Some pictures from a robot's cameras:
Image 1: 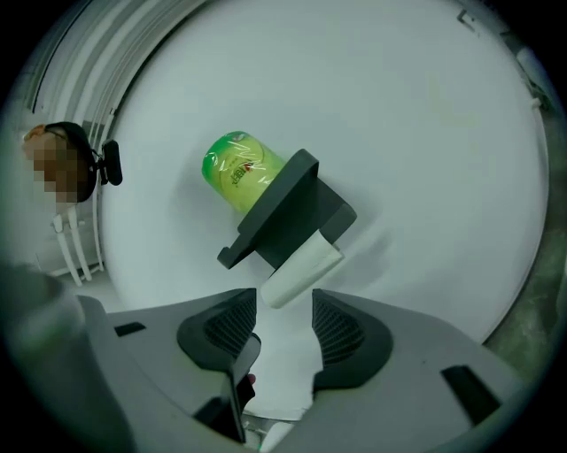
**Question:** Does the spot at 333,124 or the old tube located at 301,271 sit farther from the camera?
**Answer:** spot at 333,124

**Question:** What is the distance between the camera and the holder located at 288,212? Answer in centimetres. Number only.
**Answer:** 22.6

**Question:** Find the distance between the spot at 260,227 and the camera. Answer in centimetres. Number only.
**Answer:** 14.3

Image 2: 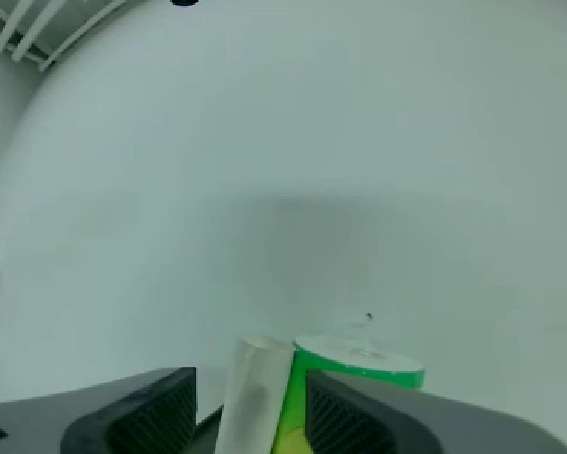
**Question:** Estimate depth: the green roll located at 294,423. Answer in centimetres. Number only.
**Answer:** 10.9

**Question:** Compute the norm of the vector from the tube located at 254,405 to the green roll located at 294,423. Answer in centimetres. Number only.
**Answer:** 2.7

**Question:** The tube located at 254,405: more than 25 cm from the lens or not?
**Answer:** no

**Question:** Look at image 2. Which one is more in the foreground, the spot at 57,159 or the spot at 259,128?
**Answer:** spot at 259,128

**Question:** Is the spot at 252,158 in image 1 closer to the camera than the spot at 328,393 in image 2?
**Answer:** no

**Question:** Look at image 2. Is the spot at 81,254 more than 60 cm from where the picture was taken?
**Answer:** no

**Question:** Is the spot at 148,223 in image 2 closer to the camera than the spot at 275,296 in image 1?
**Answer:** no

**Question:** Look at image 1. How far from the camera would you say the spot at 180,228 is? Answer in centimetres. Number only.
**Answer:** 29.3

